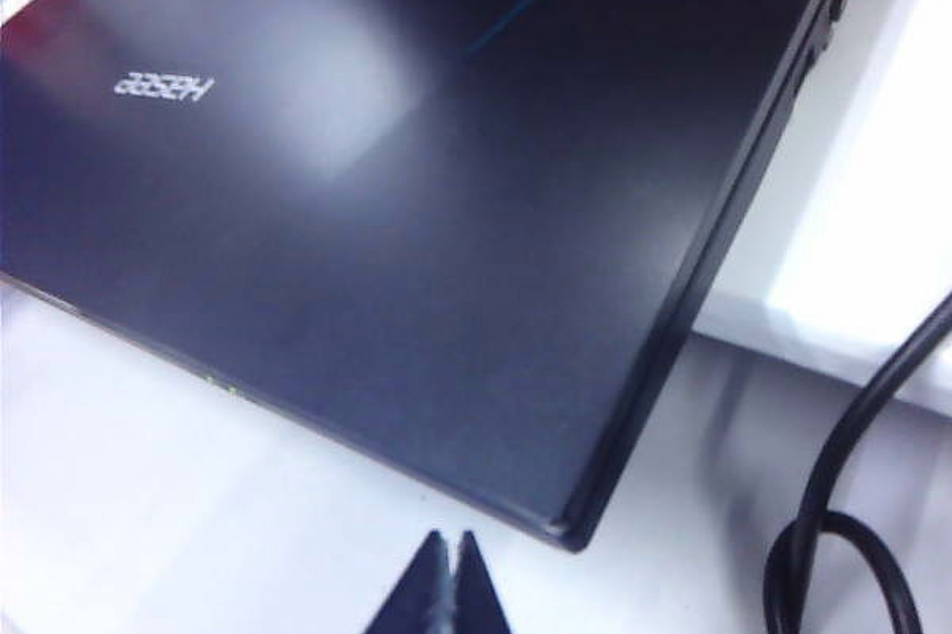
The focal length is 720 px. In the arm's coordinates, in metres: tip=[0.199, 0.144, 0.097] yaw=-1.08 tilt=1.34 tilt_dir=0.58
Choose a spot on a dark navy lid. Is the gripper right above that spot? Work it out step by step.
Dark navy lid: pixel (397, 168)
Going straight down, the gripper lands at: (479, 572)
Offset right in the picture ≈ -0.023 m
Offset up in the picture ≈ 0.092 m
Picture right, in the arm's axes = (cos(yaw), sin(yaw)) = (cos(-1.08), sin(-1.08)) = (0.471, -0.882)
Picture up, in the arm's axes = (-sin(yaw), cos(yaw)) = (0.882, 0.471)
Move = offset right × picture right + offset up × picture up = -0.023 × (0.471, -0.882) + 0.092 × (0.882, 0.471) = (0.070, 0.064) m
Target = tip + move = (0.199, 0.144) + (0.070, 0.064) = (0.269, 0.208) m
Length of the move = √(0.070² + 0.064²) = 0.095 m
Lined up (within 0.02 m)? 0.095 ≥ 0.02, so no
